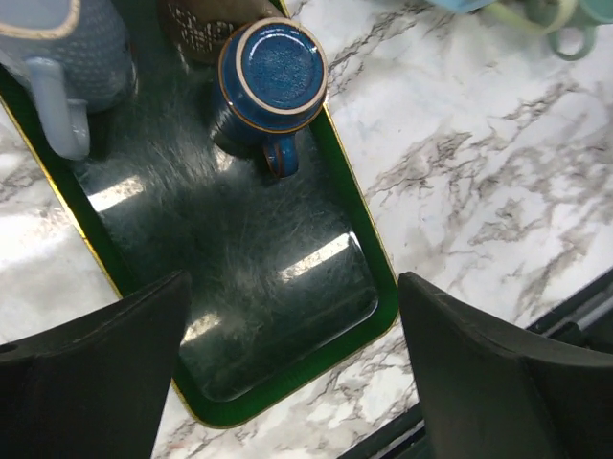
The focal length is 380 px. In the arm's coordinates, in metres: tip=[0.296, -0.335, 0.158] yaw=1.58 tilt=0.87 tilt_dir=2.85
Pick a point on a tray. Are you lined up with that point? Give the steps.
Tray: pixel (283, 257)
Going straight down, the gripper lands at: (239, 248)
Offset right in the picture ≈ 0.035 m
Offset up in the picture ≈ -0.007 m
Picture right, in the arm's axes = (cos(yaw), sin(yaw)) = (cos(1.58), sin(1.58)) = (-0.009, 1.000)
Picture up, in the arm's axes = (-sin(yaw), cos(yaw)) = (-1.000, -0.009)
Move = offset right * picture right + offset up * picture up = 0.035 * (-0.009, 1.000) + (-0.007) * (-1.000, -0.009) = (0.007, 0.035) m
Target = tip + move = (0.296, -0.335) + (0.007, 0.035) = (0.303, -0.300) m
Length of the move = sqrt(0.007^2 + 0.035^2) = 0.036 m
Lined up (within 0.02 m)? 0.036 >= 0.02, so no
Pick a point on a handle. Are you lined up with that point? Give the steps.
Handle: pixel (62, 115)
Going straight down, the gripper lands at: (239, 248)
Offset right in the picture ≈ -0.095 m
Offset up in the picture ≈ 0.077 m
Picture right, in the arm's axes = (cos(yaw), sin(yaw)) = (cos(1.58), sin(1.58)) = (-0.009, 1.000)
Picture up, in the arm's axes = (-sin(yaw), cos(yaw)) = (-1.000, -0.009)
Move = offset right * picture right + offset up * picture up = -0.095 * (-0.009, 1.000) + 0.077 * (-1.000, -0.009) = (-0.076, -0.096) m
Target = tip + move = (0.296, -0.335) + (-0.076, -0.096) = (0.220, -0.431) m
Length of the move = sqrt((-0.076)^2 + (-0.096)^2) = 0.122 m
Lined up (within 0.02 m)? 0.122 >= 0.02, so no
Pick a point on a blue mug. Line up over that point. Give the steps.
Blue mug: pixel (271, 78)
Going straight down, the gripper lands at: (239, 248)
Offset right in the picture ≈ 0.006 m
Offset up in the picture ≈ 0.098 m
Picture right, in the arm's axes = (cos(yaw), sin(yaw)) = (cos(1.58), sin(1.58)) = (-0.009, 1.000)
Picture up, in the arm's axes = (-sin(yaw), cos(yaw)) = (-1.000, -0.009)
Move = offset right * picture right + offset up * picture up = 0.006 * (-0.009, 1.000) + 0.098 * (-1.000, -0.009) = (-0.098, 0.005) m
Target = tip + move = (0.296, -0.335) + (-0.098, 0.005) = (0.198, -0.330) m
Length of the move = sqrt((-0.098)^2 + 0.005^2) = 0.098 m
Lined up to begin with (within 0.02 m)? 0.098 >= 0.02, so no
